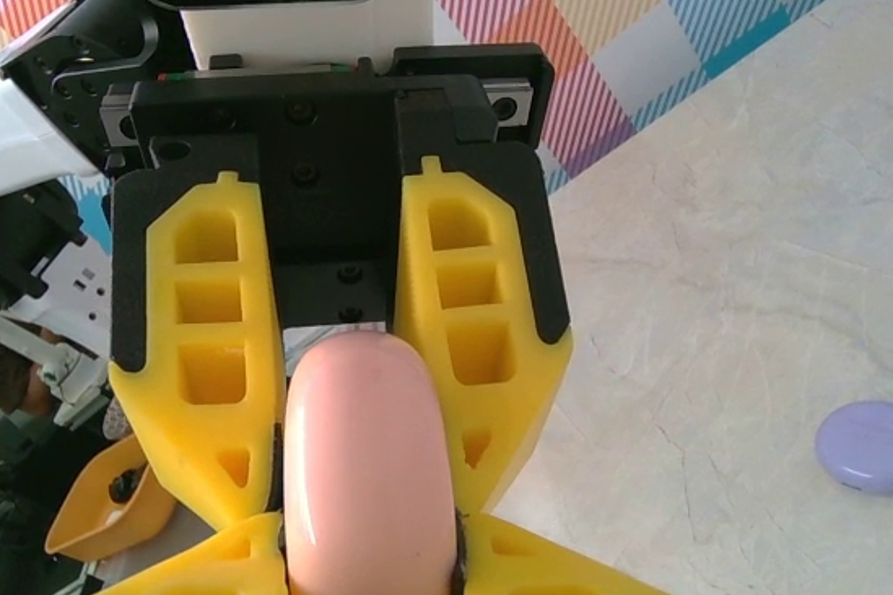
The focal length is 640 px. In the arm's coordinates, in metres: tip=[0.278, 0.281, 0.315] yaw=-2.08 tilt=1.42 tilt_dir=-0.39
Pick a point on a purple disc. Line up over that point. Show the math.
Purple disc: pixel (854, 434)
Where the gripper would land: (375, 555)
Offset right in the picture ≈ 0.089 m
Offset up in the picture ≈ 0.169 m
Picture right, in the arm's axes = (cos(yaw), sin(yaw)) = (cos(-2.08), sin(-2.08)) = (-0.487, -0.873)
Picture up, in the arm's axes = (-sin(yaw), cos(yaw)) = (0.873, -0.487)
Move = offset right × picture right + offset up × picture up = 0.089 × (-0.487, -0.873) + 0.169 × (0.873, -0.487) = (0.104, -0.160) m
New position = tip + move = (0.278, 0.281) + (0.104, -0.160) = (0.382, 0.121) m
Distance to move = √(0.104² + (-0.160)²) = 0.191 m
Lined up to begin with (within 0.02 m)? 0.191 ≥ 0.02, so no
